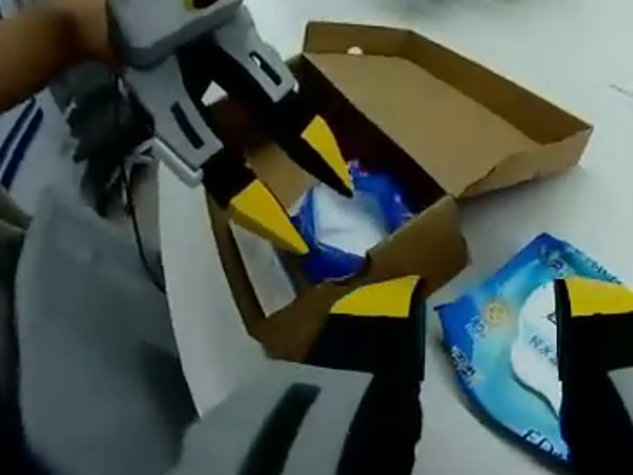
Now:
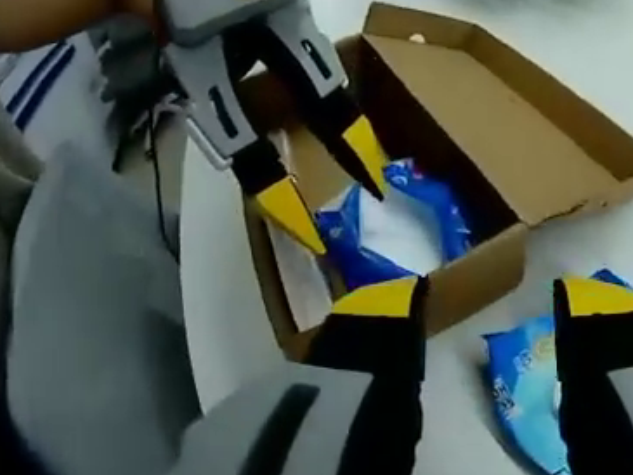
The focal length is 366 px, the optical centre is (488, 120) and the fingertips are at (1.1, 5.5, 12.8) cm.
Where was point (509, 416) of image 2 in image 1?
[471, 384]
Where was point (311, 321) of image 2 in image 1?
[277, 310]
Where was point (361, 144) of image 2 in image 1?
[321, 143]
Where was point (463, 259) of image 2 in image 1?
[397, 235]
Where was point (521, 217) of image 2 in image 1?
[450, 193]
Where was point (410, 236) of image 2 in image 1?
[361, 227]
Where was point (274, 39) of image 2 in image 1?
[225, 55]
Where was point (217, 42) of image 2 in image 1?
[173, 61]
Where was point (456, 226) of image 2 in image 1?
[400, 212]
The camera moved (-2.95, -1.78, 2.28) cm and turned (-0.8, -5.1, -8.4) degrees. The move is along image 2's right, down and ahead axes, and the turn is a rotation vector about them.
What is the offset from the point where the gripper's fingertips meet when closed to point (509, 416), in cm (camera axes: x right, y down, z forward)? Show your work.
Same point in image 1: (471, 384)
Lens distortion: too large to triangulate
Depth ≈ 15.7 cm
Right of the camera ≈ 1.2 cm
Down from the camera ≈ 16.9 cm
From the fingertips = (right, down, depth) - fingertips = (1.2, 16.9, 15.7) - (1.1, 5.5, 12.8) = (0.1, 11.4, 2.9) cm
Between the fingers? no
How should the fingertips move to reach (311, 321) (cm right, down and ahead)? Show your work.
Same point in image 1: (277, 310)
Lens distortion: too large to triangulate
Depth ≈ 16.8 cm
Right of the camera ≈ -10.1 cm
Down from the camera ≈ 11.5 cm
From the fingertips = (right, down, depth) - fingertips = (-10.1, 11.5, 16.8) - (1.1, 5.5, 12.8) = (-11.2, 6.0, 4.0) cm
Between the fingers? no
